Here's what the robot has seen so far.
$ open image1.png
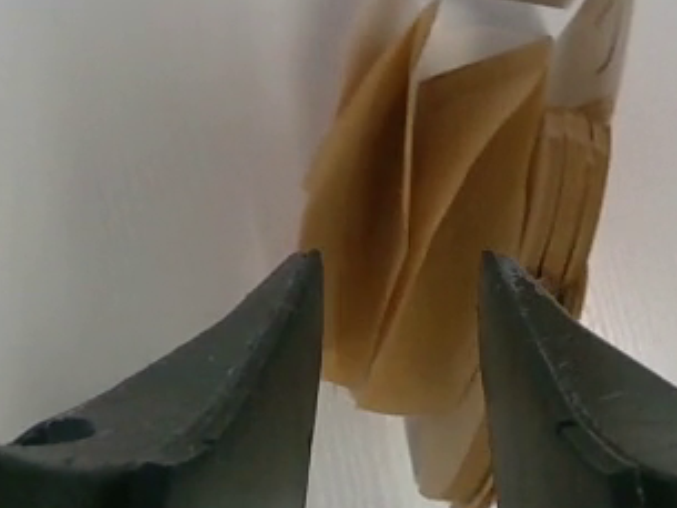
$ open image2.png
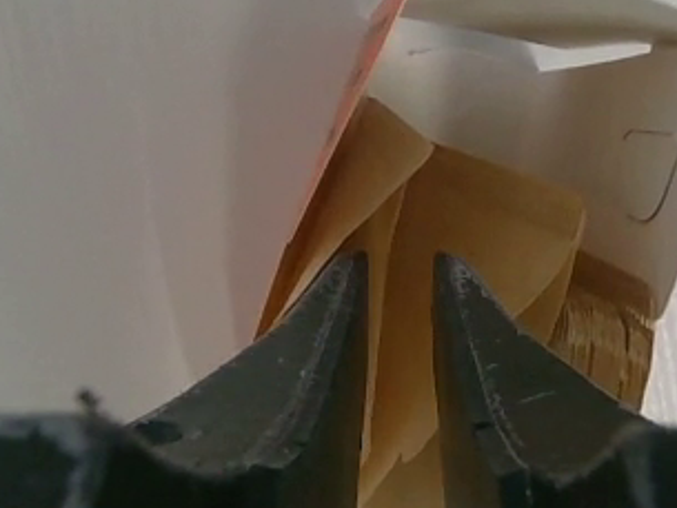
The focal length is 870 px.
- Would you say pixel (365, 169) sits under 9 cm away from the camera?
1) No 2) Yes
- 1
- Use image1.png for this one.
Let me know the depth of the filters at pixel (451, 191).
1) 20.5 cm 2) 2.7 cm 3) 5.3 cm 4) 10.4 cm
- 1
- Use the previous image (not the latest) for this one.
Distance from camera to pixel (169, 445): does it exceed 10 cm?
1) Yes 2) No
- 2
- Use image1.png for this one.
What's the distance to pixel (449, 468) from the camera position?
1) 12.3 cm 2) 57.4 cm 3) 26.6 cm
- 3
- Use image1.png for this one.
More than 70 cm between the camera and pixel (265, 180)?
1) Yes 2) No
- 2
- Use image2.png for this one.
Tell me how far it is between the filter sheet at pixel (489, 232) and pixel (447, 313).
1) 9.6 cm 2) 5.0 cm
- 2
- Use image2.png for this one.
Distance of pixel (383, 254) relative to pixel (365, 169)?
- 1.6 cm
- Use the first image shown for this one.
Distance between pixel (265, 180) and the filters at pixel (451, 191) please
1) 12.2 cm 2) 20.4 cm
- 1
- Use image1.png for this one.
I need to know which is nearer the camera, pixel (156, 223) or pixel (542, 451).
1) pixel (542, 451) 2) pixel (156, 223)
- 1
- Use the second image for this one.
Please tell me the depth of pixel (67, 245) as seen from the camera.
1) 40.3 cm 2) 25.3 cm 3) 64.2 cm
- 2
